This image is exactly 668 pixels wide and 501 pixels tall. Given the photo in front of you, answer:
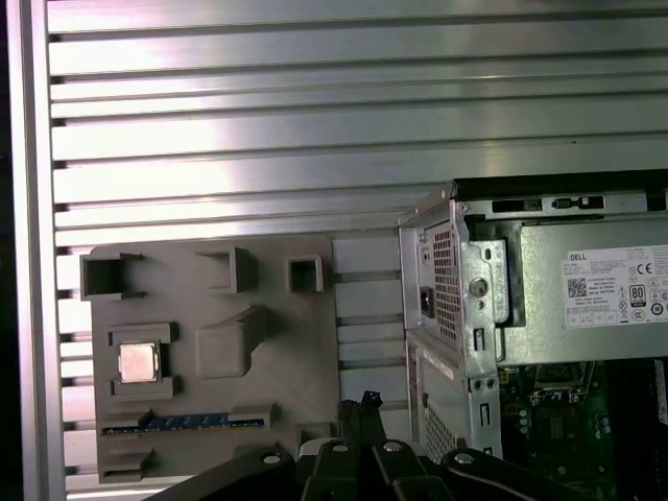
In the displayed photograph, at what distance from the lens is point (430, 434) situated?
0.298 m

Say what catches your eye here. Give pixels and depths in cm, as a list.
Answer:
- cpu (139,361): 35.8 cm

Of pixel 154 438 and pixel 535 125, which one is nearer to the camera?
pixel 154 438

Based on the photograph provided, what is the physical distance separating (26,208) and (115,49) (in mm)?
170

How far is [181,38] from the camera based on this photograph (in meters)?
0.388

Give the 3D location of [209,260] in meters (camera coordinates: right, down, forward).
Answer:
(-0.112, 0.004, 0.375)

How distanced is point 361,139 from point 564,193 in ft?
0.689

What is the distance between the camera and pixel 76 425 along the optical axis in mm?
376

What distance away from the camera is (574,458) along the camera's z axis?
36.4 centimetres

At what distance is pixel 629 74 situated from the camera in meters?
0.394

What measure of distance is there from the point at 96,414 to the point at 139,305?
0.105 metres

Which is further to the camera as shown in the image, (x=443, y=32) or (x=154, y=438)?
(x=443, y=32)

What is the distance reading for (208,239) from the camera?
382 mm

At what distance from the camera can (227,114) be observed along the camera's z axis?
38.7cm

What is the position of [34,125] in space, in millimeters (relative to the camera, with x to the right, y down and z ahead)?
(-279, -123, 384)

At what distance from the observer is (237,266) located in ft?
1.119

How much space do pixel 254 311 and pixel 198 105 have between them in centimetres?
20.3
